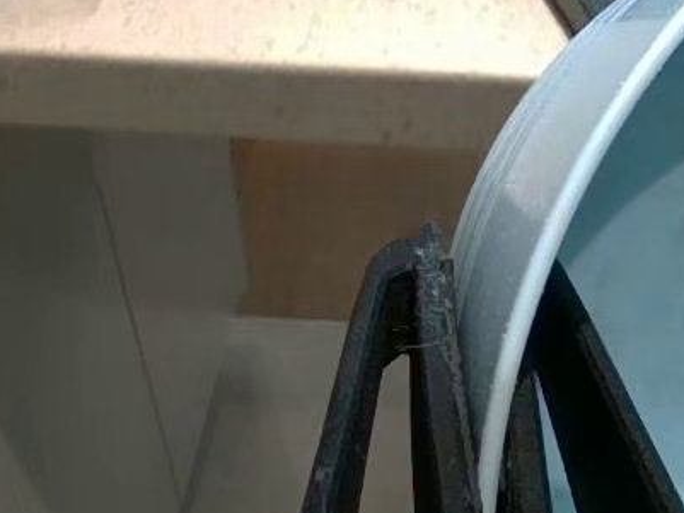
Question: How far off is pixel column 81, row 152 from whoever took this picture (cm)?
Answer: 80.3 centimetres

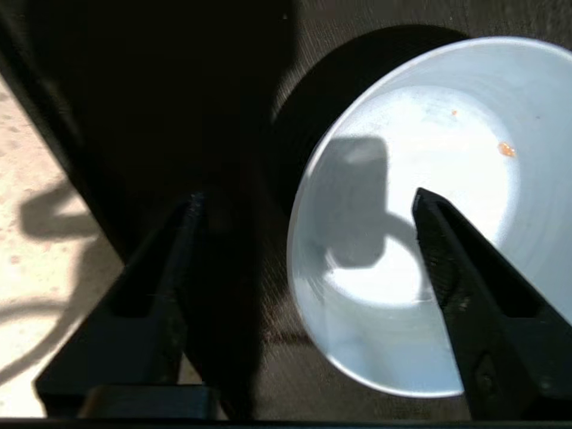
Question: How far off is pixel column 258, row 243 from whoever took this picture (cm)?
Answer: 16.8 centimetres

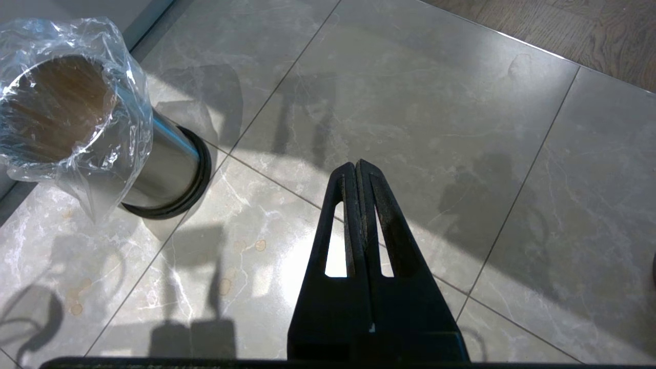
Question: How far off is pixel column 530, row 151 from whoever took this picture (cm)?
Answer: 69.8 centimetres

